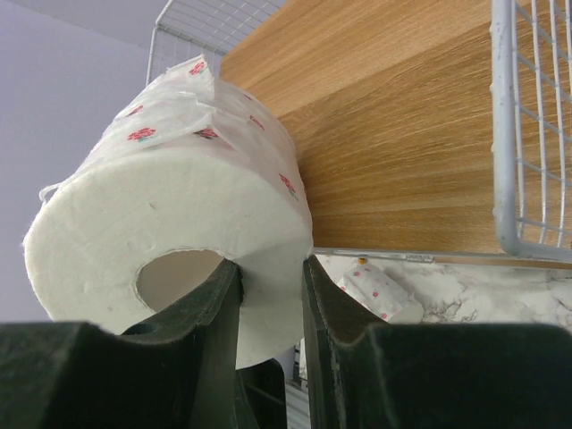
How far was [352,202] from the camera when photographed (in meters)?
0.191

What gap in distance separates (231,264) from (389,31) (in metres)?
0.149

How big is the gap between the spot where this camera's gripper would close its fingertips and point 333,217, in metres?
0.065

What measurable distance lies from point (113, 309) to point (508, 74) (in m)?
0.142

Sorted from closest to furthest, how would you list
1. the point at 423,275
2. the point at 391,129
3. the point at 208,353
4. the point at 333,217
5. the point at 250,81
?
the point at 208,353 < the point at 391,129 < the point at 333,217 < the point at 250,81 < the point at 423,275

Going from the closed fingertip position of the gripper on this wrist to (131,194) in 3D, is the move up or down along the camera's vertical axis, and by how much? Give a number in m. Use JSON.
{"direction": "up", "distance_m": 0.026}

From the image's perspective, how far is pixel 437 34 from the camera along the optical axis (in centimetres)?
16.1

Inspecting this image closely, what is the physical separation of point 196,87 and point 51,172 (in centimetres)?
61.5

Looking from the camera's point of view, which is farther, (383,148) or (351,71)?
(351,71)

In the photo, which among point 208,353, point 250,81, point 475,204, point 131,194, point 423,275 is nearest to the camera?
point 208,353

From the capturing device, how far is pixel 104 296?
0.418ft

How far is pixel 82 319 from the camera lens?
0.133 m

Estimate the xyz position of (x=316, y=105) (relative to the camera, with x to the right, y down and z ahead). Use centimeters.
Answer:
(1.8, -7.2, 22.7)

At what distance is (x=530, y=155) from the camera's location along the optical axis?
0.123 m

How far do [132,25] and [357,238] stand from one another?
0.708 m

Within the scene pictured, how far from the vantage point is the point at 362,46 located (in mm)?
200

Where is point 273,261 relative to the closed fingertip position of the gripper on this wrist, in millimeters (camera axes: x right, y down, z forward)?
(1, -3, -20)

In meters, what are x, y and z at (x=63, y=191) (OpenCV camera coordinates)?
(-0.068, -0.007, 0.105)

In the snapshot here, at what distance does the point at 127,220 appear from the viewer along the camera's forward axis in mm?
111

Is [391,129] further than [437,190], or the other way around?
[391,129]

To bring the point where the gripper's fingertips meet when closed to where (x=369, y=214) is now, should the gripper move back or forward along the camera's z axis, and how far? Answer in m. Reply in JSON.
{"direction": "forward", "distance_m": 0.032}

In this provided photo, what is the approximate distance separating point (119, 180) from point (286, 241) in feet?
0.189

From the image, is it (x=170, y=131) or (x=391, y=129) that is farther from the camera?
(x=391, y=129)

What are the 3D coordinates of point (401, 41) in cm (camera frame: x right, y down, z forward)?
(5.8, -8.9, 17.7)

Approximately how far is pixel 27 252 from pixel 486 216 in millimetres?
164

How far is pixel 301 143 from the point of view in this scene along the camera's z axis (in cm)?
23.5

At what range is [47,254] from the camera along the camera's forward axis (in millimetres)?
115
